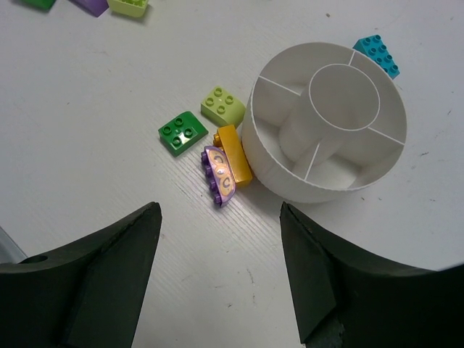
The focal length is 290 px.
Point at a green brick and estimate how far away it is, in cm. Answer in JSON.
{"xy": [184, 130], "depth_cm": 31.1}
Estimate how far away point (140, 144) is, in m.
0.324
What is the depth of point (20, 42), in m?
0.340
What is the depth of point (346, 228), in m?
0.325
